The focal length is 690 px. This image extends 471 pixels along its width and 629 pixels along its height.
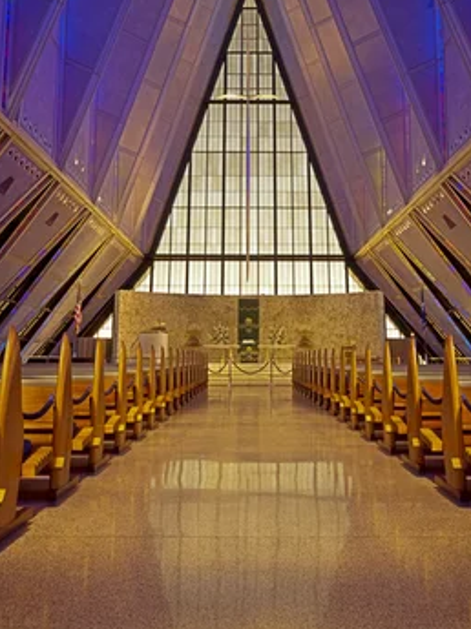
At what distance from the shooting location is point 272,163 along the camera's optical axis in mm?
30854

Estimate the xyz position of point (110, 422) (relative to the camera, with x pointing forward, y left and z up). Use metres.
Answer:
(6.98, 1.23, -1.04)

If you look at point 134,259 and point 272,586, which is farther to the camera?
point 134,259

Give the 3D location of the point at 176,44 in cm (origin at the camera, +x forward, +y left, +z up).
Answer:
(1911, 172, 782)

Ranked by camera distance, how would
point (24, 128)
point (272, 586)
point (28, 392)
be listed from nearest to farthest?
point (272, 586)
point (28, 392)
point (24, 128)

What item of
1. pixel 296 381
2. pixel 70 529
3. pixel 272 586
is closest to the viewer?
pixel 272 586

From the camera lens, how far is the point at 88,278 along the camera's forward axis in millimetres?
23140

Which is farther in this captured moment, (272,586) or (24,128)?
(24,128)

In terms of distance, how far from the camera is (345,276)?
29943mm

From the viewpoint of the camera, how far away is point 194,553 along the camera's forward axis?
354 cm

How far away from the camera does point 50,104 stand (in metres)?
12.6

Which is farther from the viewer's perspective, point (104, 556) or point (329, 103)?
point (329, 103)

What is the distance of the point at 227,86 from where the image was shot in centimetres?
3095

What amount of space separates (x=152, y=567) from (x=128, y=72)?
13942 mm

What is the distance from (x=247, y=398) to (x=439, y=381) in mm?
7485

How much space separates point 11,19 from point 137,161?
1016 cm

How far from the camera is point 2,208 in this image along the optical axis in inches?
497

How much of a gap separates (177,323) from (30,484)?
64.7 feet

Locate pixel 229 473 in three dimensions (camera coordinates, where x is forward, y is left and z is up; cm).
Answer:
(575, 5, -126)

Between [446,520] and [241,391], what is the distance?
44.4 feet

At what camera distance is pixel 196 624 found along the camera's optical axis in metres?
2.66

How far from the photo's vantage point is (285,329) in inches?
1022

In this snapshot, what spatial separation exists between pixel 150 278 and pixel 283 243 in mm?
6081
